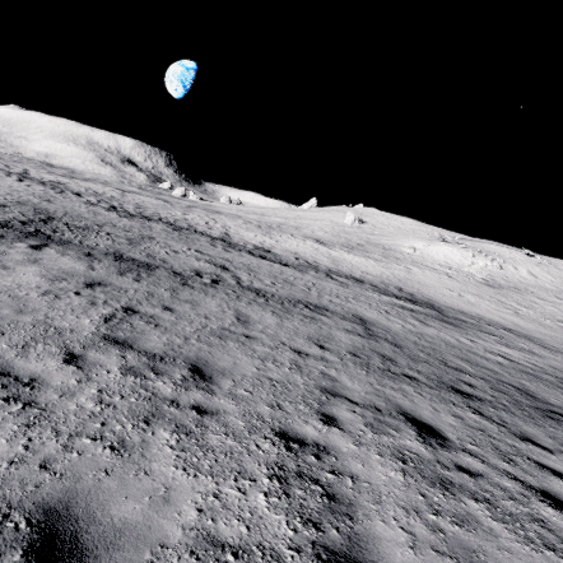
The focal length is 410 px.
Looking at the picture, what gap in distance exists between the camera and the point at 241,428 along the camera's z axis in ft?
19.1

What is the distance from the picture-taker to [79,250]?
1554cm

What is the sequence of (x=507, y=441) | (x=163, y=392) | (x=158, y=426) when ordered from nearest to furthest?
(x=158, y=426)
(x=163, y=392)
(x=507, y=441)

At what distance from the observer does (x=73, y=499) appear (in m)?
3.99

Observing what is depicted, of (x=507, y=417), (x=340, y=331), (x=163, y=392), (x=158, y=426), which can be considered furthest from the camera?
(x=340, y=331)

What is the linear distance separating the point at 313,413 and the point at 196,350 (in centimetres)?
289

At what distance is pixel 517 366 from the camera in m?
14.2

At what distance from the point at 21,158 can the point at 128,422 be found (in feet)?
323

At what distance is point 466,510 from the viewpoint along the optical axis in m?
4.94

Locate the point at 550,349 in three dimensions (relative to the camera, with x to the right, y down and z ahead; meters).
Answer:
(14.38, 3.66, 20.04)

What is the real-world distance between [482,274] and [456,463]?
142 ft

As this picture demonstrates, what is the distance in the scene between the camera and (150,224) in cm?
3068

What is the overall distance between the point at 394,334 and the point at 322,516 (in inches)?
423

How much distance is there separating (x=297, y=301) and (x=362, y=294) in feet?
24.7

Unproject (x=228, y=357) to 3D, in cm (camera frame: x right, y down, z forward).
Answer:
(-102, 156, 847)

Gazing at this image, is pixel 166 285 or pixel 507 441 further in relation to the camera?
pixel 166 285

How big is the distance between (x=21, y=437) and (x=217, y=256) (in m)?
18.5

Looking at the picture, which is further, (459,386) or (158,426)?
(459,386)

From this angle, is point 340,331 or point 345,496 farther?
point 340,331

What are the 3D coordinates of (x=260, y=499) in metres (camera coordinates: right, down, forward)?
(-0.20, 2.37, 4.43)

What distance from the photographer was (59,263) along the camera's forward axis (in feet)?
42.6

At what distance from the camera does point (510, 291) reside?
133ft

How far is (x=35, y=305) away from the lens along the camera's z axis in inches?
353
